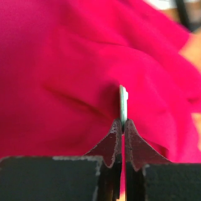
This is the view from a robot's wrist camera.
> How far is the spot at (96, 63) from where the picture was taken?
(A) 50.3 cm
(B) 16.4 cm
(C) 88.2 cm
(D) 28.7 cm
(B) 16.4 cm
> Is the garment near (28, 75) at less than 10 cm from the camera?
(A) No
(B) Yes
(A) No
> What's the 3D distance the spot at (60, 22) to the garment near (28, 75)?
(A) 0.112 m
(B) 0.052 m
(B) 0.052 m
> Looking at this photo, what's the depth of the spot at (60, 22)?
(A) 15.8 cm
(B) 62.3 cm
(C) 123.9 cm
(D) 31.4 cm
(A) 15.8 cm
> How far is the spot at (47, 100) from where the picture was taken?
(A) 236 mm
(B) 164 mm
(B) 164 mm
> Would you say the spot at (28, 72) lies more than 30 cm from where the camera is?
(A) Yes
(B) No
(B) No
